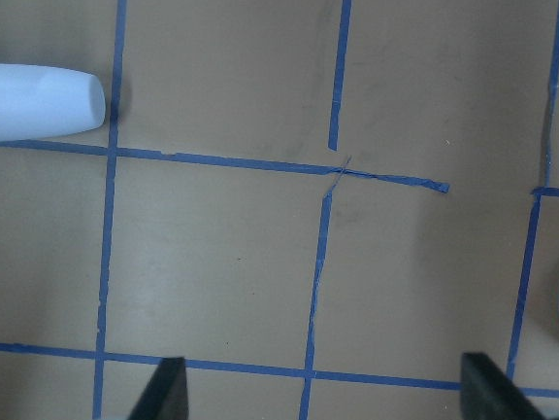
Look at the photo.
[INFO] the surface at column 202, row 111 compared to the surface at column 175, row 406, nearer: The surface at column 175, row 406.
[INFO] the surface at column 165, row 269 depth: 0.52 metres.
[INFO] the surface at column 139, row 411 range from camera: 0.11 metres.
